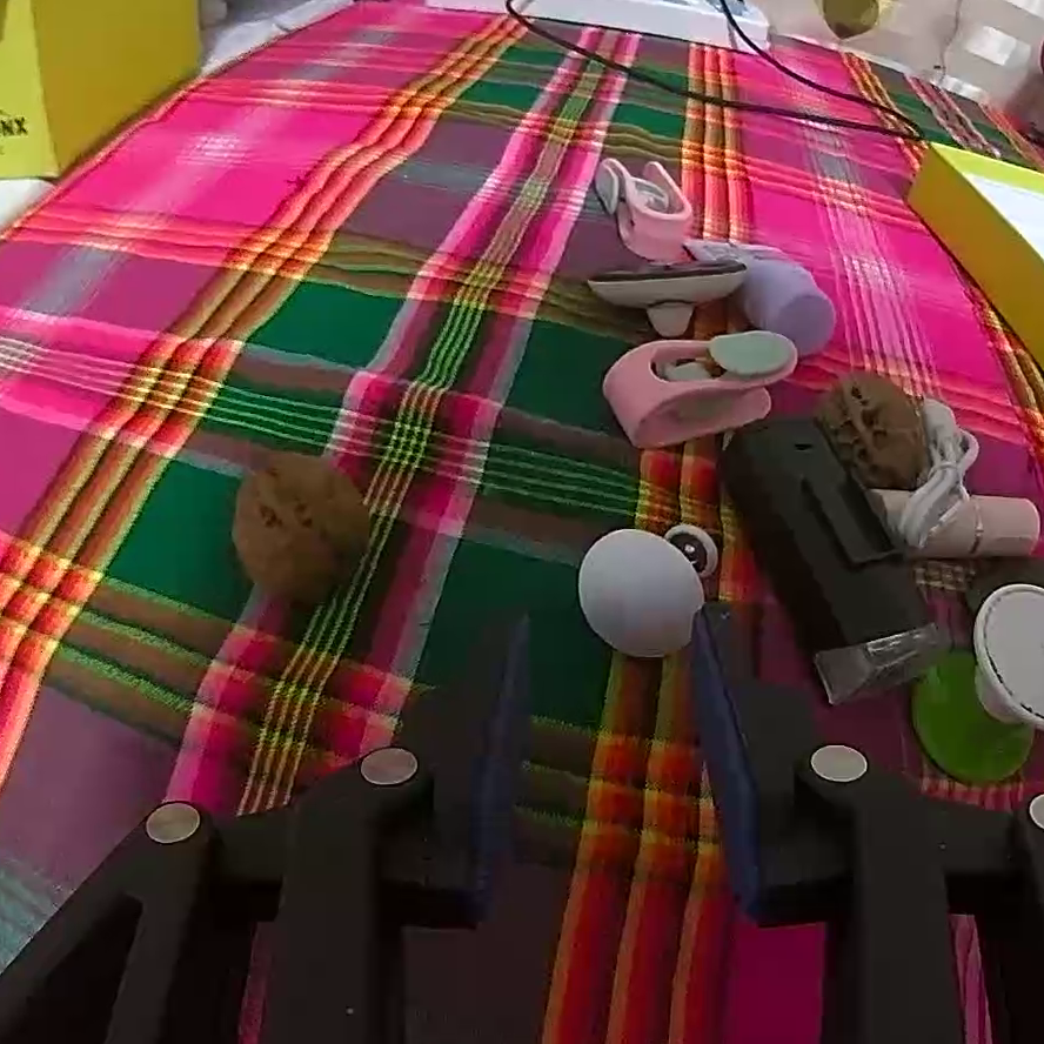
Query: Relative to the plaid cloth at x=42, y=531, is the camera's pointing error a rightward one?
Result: yes
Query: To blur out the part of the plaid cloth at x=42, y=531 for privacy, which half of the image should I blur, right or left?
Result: left
